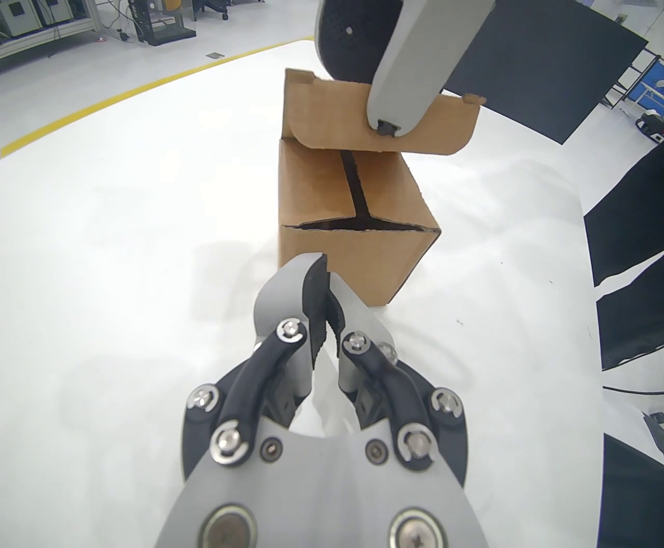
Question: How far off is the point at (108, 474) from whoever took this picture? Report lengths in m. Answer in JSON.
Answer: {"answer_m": 0.118}

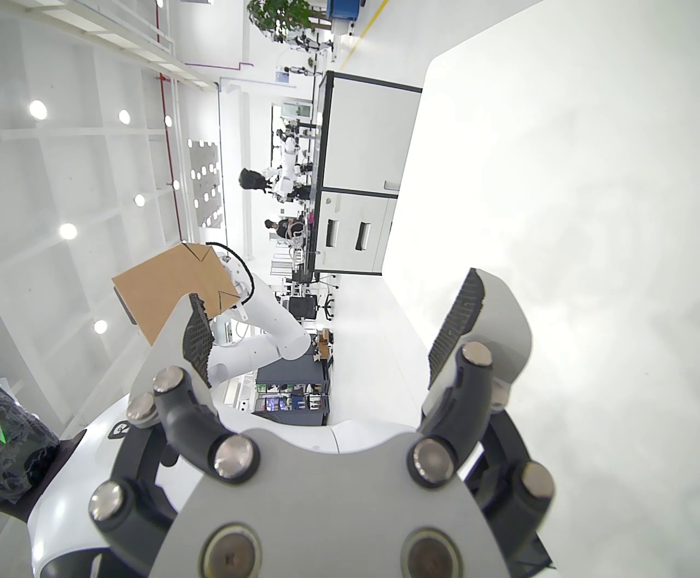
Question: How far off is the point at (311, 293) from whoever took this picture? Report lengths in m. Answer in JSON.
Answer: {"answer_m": 5.861}

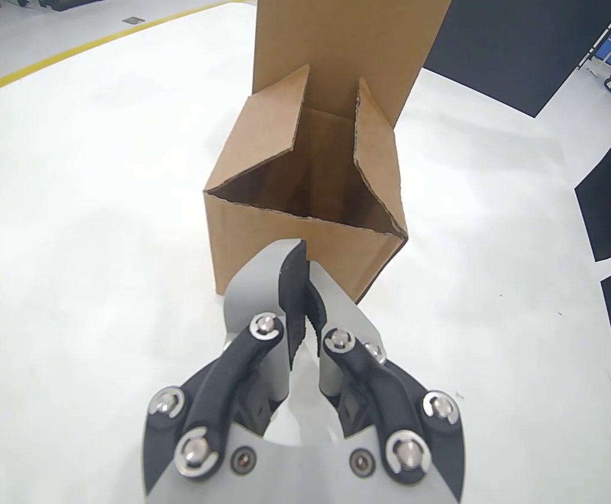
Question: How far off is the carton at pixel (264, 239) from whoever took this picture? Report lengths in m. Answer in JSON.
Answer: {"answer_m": 0.118}

